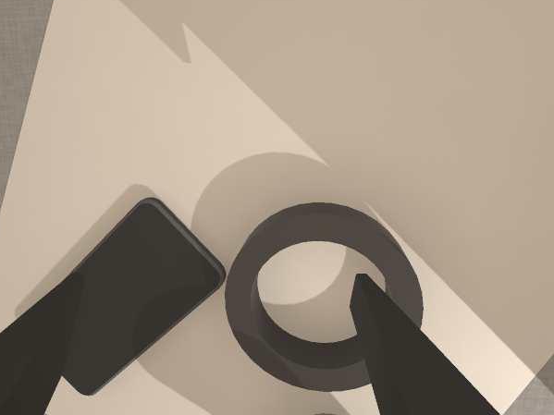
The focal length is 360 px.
Q1. After going 20 millimeters forward, am I still short of the roll of tape at (287, 347)? (yes/no)
A1. Yes.

Q2. Please estimate the fingertips' distance from the phone at (138, 291). Reply in plain English.
A2. Around 122 millimeters, I'd say.

Q3. Forward gap along the approach axis between gripper tips and the spot at pixel (341, 75)? Reply in plain English.
A3. 100 millimeters along the approach axis.

Q4. Report the horizontal and vertical correction that brings the gripper in line with the roll of tape at (287, 347). Reply in plain English.
A4. Slide 31 millimeters to the right and 92 millimeters down.

Q5. How far is it, along the gripper's heading, from the fingertips to the spot at pixel (46, 73)? Reply in plain English.
A5. 132 millimeters more.

Q6. If the end effector should aim straight at the spot at pixel (341, 75), what in-plane move is needed? Reply in plain English.
A6. Adjust 59 millimeters to the right and 52 millimeters up.

Q7. I need to point straight at the spot at pixel (46, 73). How much left/right, how much up/down? Reply in plain English.
A7. Adjust 112 millimeters to the left and 46 millimeters up.

Q8. Tell me the along-axis distance from the gripper's tips to the spot at pixel (180, 177). Reply in plain English.
A8. 98 millimeters forward.

